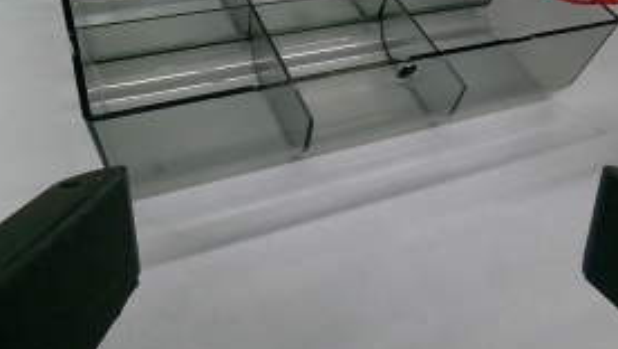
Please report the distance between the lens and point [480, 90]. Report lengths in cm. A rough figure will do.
Point [480, 90] lies at roughly 17 cm from the camera.
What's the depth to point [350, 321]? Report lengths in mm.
The depth of point [350, 321] is 139 mm.
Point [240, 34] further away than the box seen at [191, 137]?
Yes.
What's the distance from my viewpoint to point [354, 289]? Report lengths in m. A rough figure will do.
The depth of point [354, 289] is 0.14 m.
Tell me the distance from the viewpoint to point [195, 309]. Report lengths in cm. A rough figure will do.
The camera sees point [195, 309] at a depth of 14 cm.
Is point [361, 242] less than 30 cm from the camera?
Yes.
